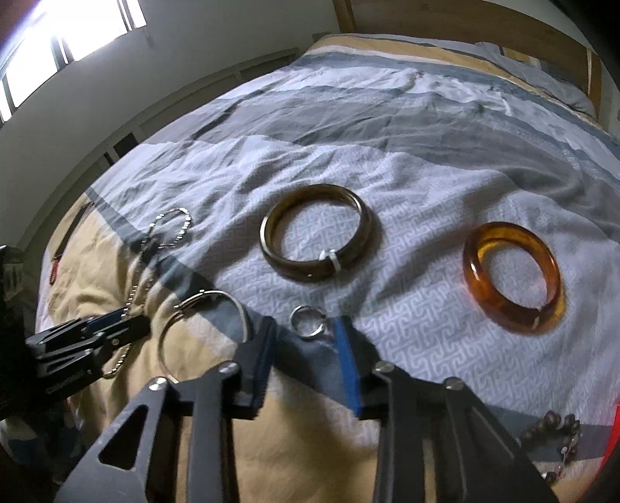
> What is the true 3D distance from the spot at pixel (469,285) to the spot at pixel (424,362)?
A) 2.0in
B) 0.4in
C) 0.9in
A
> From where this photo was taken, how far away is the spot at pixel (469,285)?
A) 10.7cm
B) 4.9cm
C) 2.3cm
A
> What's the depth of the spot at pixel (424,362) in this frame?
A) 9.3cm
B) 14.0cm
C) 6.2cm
A
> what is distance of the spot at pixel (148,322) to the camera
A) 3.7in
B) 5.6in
B
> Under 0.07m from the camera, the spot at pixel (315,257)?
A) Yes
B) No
B
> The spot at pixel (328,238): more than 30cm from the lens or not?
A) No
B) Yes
A
